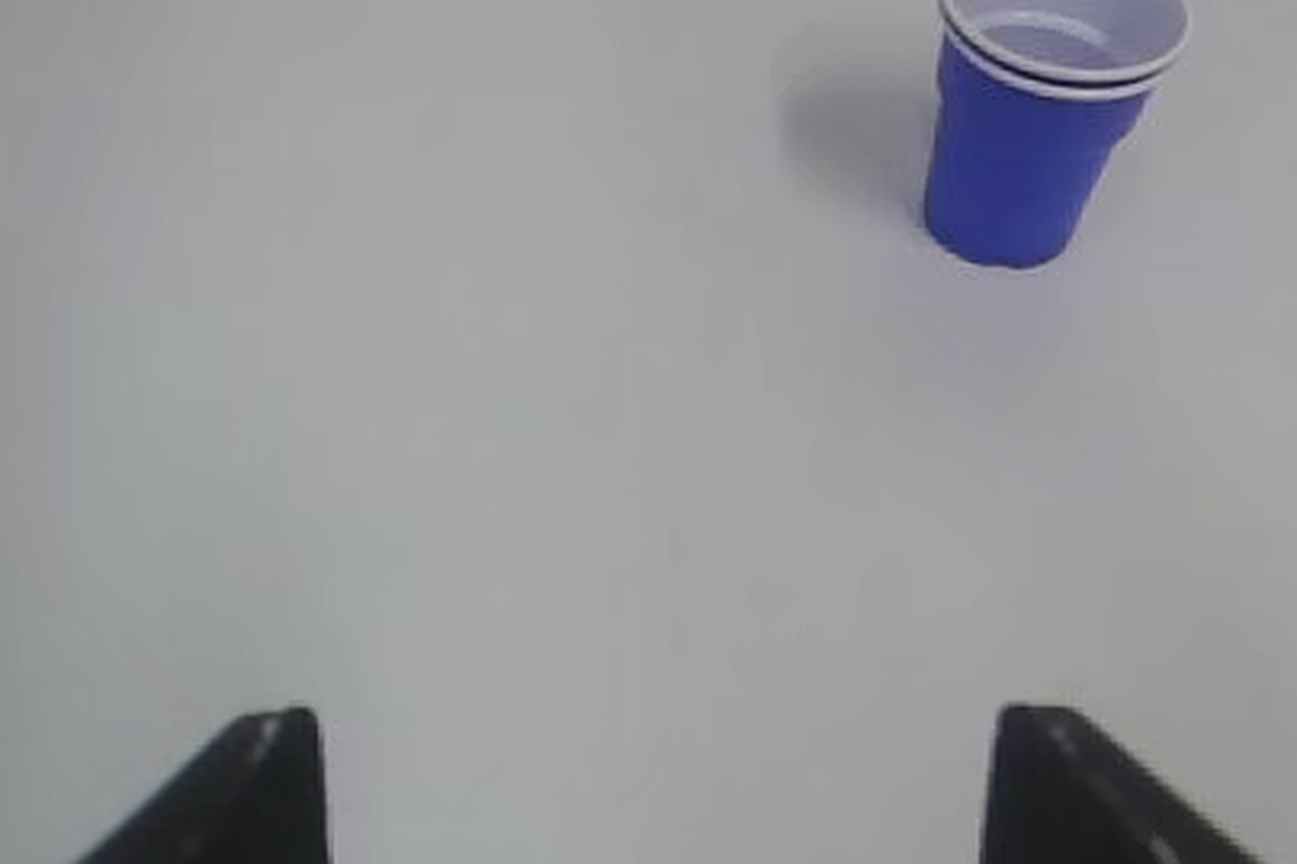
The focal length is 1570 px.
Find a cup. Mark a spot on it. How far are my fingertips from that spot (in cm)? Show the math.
Where the fingertips would meet: pixel (653, 823), depth ≈ 12.0 cm
Cup: pixel (1061, 24), depth ≈ 50.5 cm
Ahead = object depth - fingertip depth = 50.5 - 12.0 = 38.5 cm
Right of the fingertips ≈ 13.7 cm
Down from the fingertips ≈ -15.4 cm
Total distance = √(ahead² + right² + down²) = √(38.5² + 13.7² + (-15.4)²) = 43.7 cm
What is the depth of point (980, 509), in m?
0.45
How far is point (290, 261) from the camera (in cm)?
50.6
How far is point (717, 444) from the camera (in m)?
0.46
